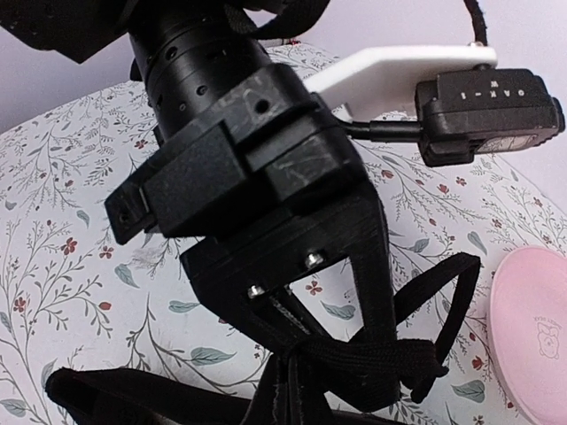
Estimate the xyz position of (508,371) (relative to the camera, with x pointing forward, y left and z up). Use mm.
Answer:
(181, -188, -135)

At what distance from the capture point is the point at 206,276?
9.1 cm

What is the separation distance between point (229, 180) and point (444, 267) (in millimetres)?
94

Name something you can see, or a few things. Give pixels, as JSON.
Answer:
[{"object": "laces", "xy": [416, 357]}]

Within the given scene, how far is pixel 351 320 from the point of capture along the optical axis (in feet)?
0.720

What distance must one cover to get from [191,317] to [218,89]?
17.6cm

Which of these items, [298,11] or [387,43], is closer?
[298,11]

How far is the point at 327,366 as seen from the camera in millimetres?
91

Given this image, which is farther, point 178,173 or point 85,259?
point 85,259

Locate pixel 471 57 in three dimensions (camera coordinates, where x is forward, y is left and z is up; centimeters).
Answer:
(7.3, -5.8, 4.7)

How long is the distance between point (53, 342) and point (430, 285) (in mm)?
263

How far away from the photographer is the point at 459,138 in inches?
3.12

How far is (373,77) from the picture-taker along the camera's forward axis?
8.5cm

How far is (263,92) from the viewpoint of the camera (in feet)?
0.197

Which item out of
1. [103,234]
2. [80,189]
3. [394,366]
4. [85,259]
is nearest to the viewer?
[394,366]

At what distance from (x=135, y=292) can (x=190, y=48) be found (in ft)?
0.643

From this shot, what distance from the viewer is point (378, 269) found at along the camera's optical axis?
0.081m

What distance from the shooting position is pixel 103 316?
7.90 inches
